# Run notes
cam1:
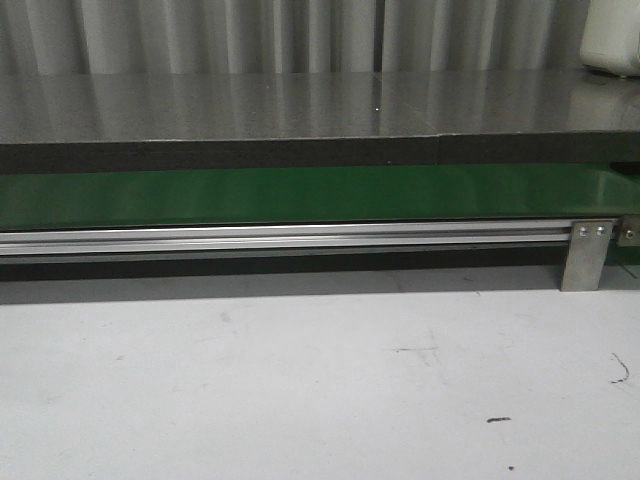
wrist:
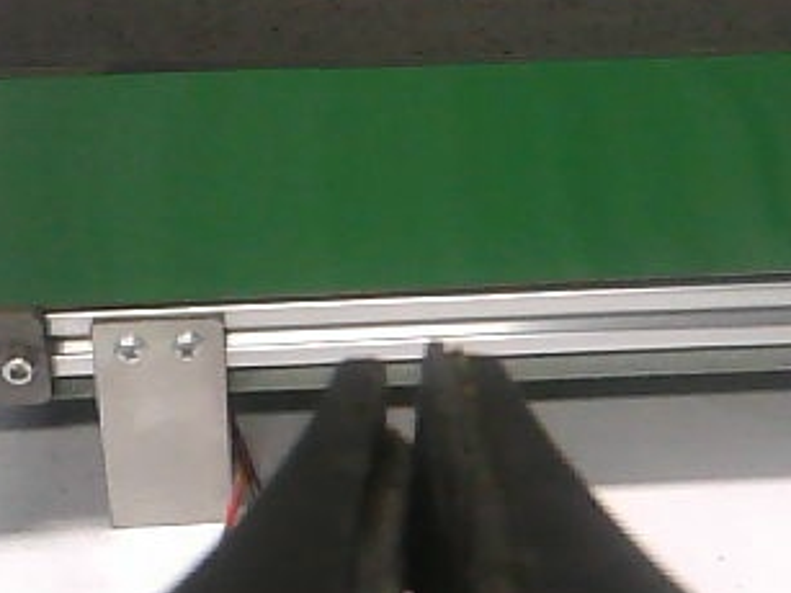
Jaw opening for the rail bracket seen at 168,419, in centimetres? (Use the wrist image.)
3.4 cm.
